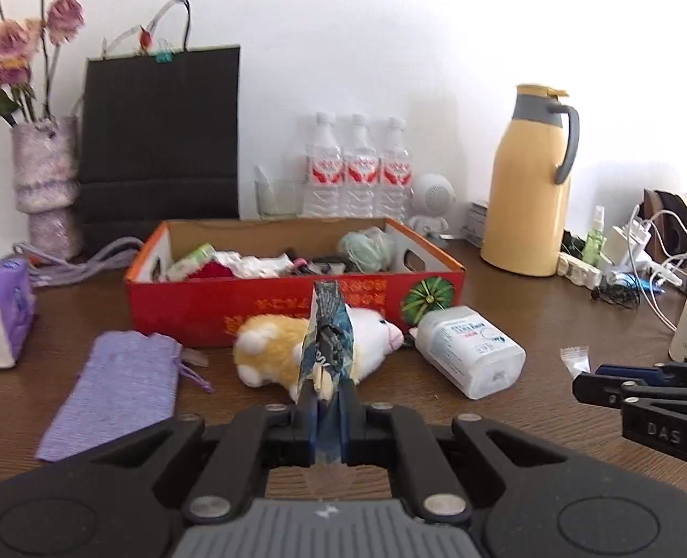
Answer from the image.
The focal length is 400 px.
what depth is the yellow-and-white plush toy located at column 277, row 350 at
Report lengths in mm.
284 mm
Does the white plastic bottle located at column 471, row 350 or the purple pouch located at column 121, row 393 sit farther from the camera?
the white plastic bottle
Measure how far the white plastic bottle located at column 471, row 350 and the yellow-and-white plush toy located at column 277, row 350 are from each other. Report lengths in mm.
151 mm
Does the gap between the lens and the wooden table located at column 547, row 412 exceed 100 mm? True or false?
true
